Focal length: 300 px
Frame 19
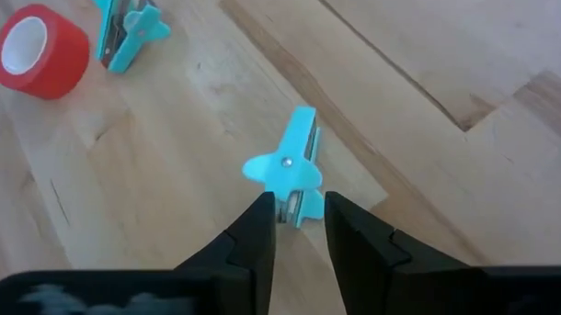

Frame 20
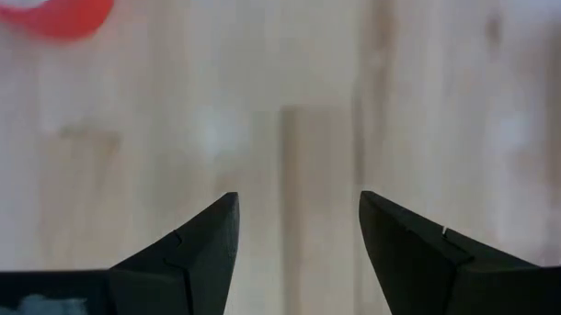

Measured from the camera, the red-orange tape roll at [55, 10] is 5.4 inches away.
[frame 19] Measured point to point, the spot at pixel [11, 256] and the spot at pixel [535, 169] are 12.1 inches apart.
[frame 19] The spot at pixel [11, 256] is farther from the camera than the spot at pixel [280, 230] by 2.1 inches.
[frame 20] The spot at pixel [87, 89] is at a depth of 6.3 inches.
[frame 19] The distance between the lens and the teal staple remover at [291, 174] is 5.5 inches.
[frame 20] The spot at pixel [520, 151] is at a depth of 7.1 inches.
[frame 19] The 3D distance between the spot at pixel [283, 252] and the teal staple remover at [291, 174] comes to 1.6 inches.
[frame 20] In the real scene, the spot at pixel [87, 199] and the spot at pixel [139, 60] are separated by 3.2 inches, point to point.
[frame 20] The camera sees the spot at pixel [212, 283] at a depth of 2.9 inches.
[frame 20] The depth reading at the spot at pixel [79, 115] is 6.4 inches.
